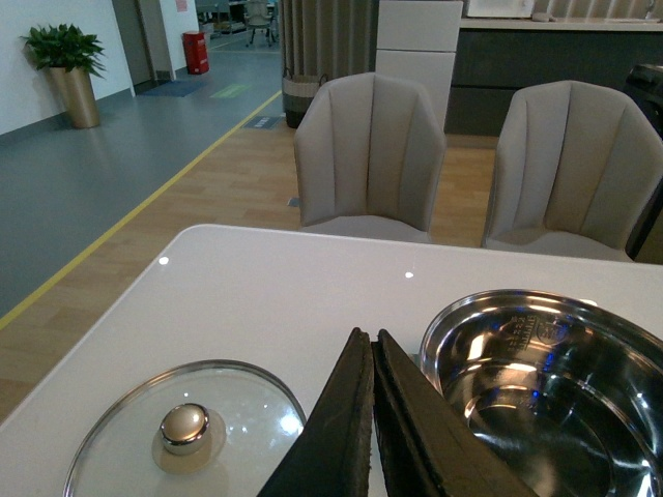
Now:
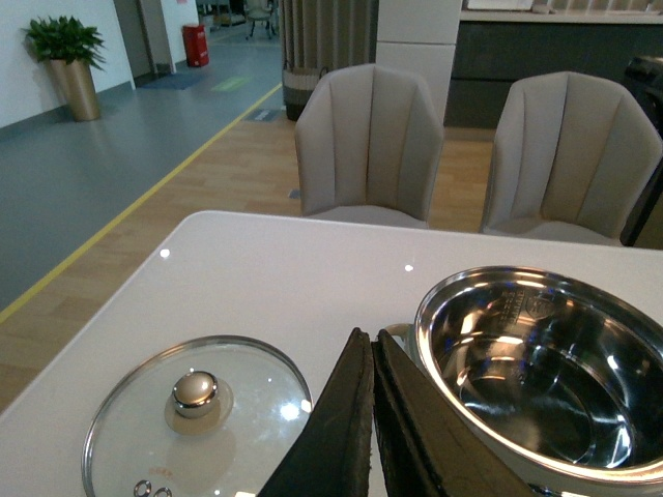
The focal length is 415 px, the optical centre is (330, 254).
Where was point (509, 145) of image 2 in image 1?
[512, 155]
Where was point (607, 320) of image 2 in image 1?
[631, 353]
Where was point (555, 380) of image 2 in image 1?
[570, 412]
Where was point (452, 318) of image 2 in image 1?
[460, 342]
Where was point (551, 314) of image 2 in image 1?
[565, 340]
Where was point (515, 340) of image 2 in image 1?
[527, 367]
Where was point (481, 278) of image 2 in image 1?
[489, 302]
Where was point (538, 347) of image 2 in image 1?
[553, 376]
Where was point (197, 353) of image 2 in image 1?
[189, 379]
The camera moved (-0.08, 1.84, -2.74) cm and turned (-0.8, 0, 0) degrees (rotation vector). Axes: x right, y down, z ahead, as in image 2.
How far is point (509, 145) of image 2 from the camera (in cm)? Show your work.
In image 1: (512, 155)
Lens distortion: small
Corrected for the turn = (512, 155) rotated by (0.8, 0, 0) degrees = (513, 149)
Shift in x = 513 - 509 = 4 px, too small to triangulate
Depth ≈ 126.0 cm
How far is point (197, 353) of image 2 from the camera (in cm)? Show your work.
In image 1: (189, 379)
Lens distortion: small
Corrected for the turn = (189, 379) rotated by (0.8, 0, 0) degrees = (190, 373)
Shift in y = 373 - 353 = 20 px
Pixels from centre = 373 - 254 = 119 px
Depth = (focal length · move down - pixels from centre · move ahead) / shift = (415 · 1.84 - 119 · (-2.74)) / 20 = (763.6 - (-326.06)) / 20 = 1089.66 / 20 = 54.5 cm
